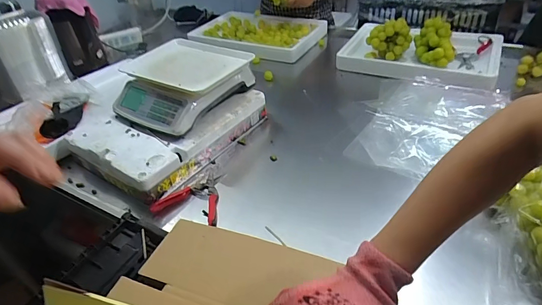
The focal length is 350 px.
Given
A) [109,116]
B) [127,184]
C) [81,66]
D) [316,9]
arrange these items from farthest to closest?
[316,9] > [81,66] > [109,116] > [127,184]

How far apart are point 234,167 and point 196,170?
3.33 inches

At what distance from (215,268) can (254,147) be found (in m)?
0.425

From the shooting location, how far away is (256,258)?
1.531ft

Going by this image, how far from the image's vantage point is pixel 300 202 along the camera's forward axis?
702 millimetres

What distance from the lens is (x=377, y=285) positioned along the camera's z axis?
297 millimetres

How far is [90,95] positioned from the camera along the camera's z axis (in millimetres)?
1052

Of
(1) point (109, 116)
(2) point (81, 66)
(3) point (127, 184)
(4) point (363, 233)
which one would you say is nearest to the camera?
(4) point (363, 233)

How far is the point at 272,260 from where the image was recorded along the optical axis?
46.4 cm

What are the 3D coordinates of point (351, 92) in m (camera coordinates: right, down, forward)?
(0.259, -0.192, 1.122)

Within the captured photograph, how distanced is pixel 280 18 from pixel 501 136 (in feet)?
4.344

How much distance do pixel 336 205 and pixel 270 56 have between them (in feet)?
2.329

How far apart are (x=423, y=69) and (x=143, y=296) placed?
91.4 centimetres

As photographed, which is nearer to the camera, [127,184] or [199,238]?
[199,238]

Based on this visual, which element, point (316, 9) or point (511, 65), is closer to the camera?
point (511, 65)

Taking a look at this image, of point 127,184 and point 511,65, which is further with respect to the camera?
point 511,65

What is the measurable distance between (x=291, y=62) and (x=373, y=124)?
0.491 meters

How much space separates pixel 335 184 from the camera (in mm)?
736

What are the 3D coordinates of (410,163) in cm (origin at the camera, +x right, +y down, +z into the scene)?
(29.6, 2.3, 74.3)

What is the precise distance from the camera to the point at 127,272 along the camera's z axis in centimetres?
53.2

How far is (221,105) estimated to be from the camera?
0.873 m

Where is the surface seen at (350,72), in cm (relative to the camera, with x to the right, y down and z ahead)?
(25.2, -25.6, 111.6)

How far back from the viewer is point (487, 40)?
3.683 feet
